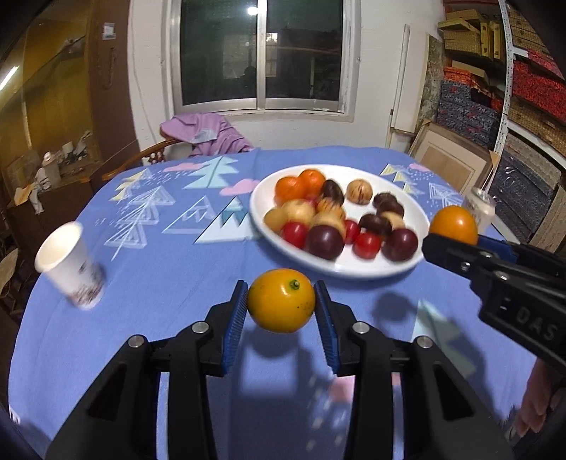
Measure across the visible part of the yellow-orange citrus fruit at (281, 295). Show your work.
Physical size ≈ 3.4 cm
Opposite edges: (279, 333), (283, 268)
Size in pixels = √((283 − 279)² + (333 − 268)²) = 65 px
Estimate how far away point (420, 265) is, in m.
0.245
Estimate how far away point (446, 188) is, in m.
0.404
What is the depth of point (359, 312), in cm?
19.7
